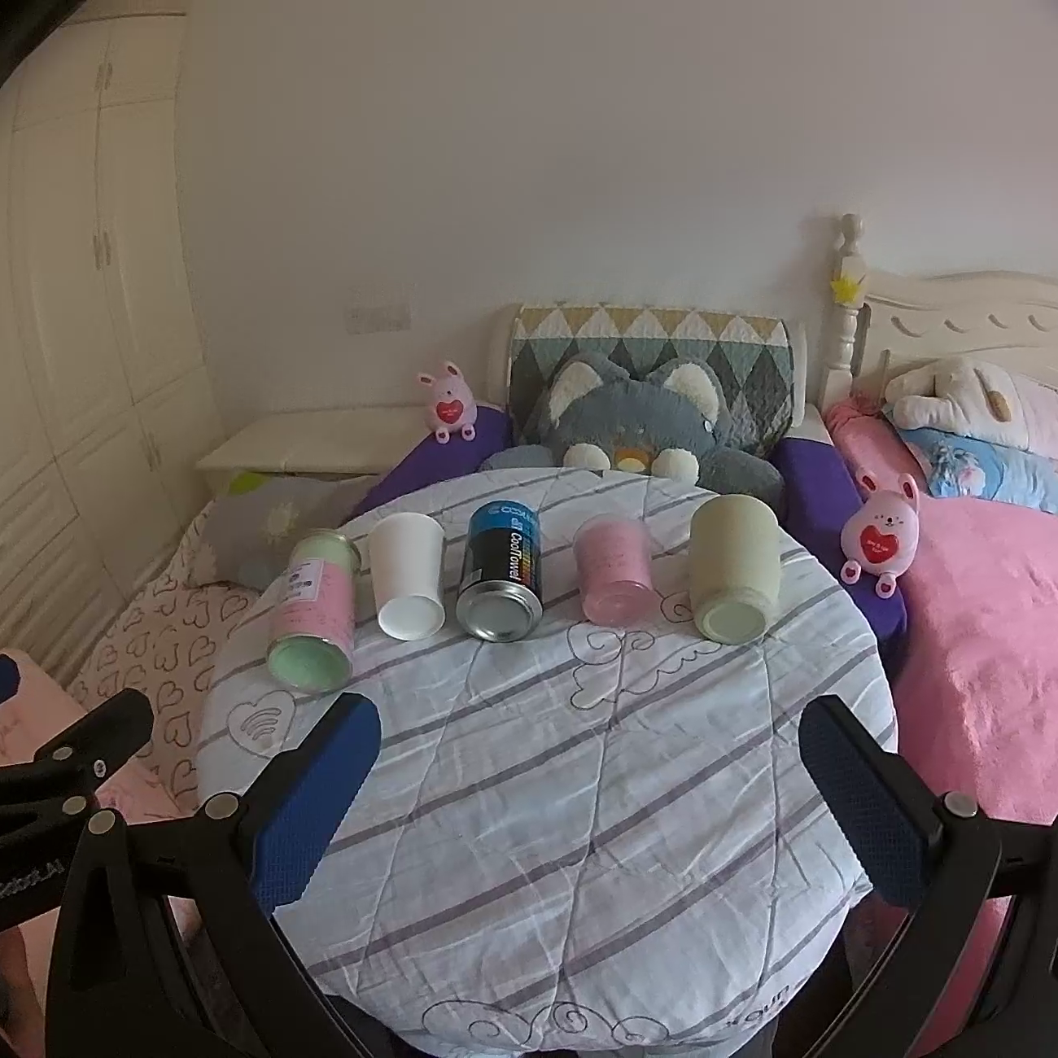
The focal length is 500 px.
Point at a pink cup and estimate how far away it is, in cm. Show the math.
Position in the image: (614, 570)
Endpoints: (608, 516), (623, 628)
Size in the image = √((623 - 608)² + (628 - 516)²) = 113 px
True size ≈ 8.7 cm
Depth = focal length × true size / size in the image = 500 × 8.7 / 113 = 38.5 cm
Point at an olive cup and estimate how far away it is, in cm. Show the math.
Position in the image: (736, 570)
Endpoints: (688, 570), (781, 570)
Size in the image = 781 - 688 = 93 px
True size ≈ 7.0 cm
Depth = focal length × true size / size in the image = 500 × 7.0 / 93 = 37.6 cm
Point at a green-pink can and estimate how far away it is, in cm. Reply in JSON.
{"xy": [312, 606], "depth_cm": 31.5}
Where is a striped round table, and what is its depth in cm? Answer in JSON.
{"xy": [596, 797], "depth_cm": 26.8}
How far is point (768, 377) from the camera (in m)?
1.001
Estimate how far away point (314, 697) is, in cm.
32.3
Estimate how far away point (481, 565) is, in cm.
35.6
